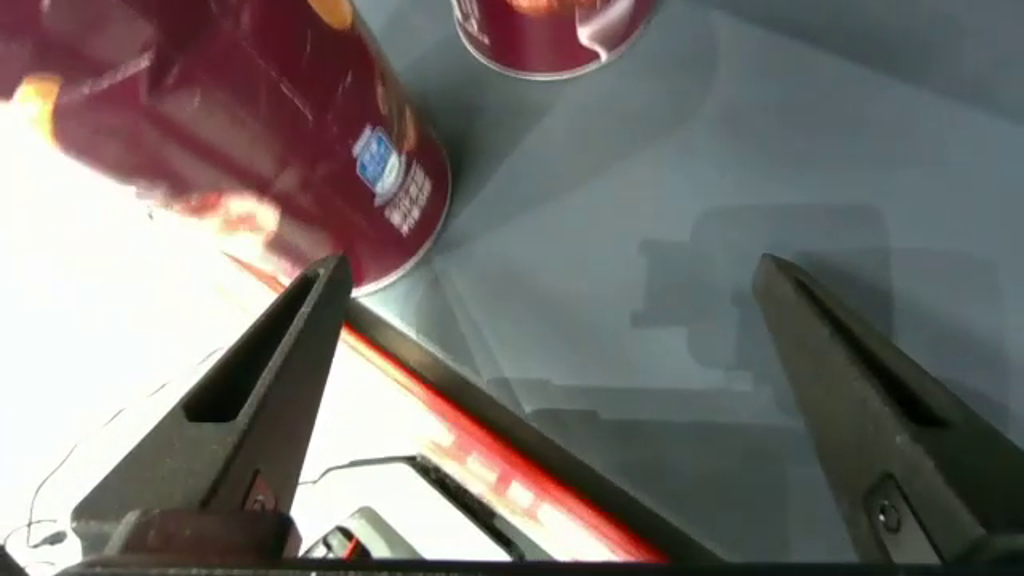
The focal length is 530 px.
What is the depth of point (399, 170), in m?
0.14
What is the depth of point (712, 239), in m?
0.15
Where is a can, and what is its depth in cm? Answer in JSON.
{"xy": [538, 39], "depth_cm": 15.1}
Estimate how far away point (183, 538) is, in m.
0.06
